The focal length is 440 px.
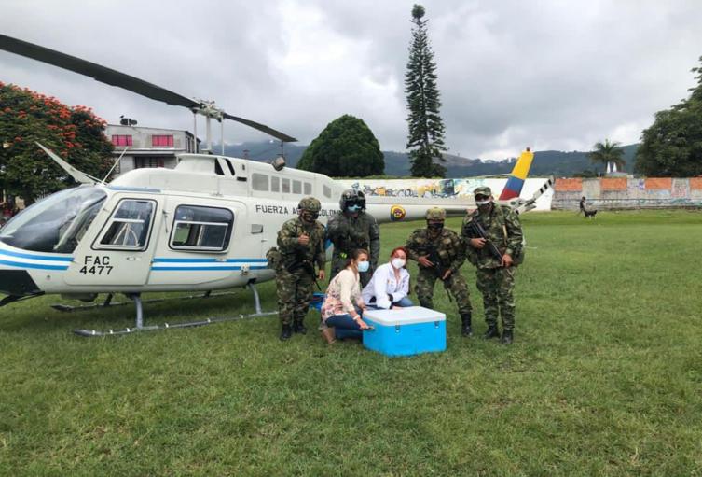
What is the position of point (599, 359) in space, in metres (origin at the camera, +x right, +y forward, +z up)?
(2.91, 5.16, -1.42)

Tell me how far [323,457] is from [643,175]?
63.6m

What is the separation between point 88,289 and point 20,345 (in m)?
1.03

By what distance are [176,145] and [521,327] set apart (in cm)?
5199

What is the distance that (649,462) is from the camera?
124 inches

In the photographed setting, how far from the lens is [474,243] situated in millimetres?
5961

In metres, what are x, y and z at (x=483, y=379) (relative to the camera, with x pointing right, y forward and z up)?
(1.39, 4.64, -1.48)

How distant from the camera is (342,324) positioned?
5836 mm

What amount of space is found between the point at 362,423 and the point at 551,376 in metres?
2.25

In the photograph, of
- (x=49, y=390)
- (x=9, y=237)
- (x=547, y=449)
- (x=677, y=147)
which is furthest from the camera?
(x=677, y=147)

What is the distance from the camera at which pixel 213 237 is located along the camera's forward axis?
7121mm

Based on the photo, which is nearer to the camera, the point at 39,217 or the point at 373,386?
the point at 373,386

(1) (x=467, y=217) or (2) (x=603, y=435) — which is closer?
(2) (x=603, y=435)

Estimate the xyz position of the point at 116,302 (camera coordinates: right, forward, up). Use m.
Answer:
(-4.66, 8.77, -1.28)

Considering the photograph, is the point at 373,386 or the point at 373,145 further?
the point at 373,145

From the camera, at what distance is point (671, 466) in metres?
3.09

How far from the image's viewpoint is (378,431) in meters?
3.62

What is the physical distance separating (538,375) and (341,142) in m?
55.8

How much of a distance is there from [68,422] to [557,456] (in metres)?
3.97

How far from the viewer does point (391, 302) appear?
6254mm

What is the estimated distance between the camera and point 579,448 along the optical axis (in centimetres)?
336

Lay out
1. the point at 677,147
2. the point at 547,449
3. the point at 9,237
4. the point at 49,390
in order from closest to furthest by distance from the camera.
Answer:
the point at 547,449
the point at 49,390
the point at 9,237
the point at 677,147

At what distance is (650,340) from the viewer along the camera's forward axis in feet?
19.1
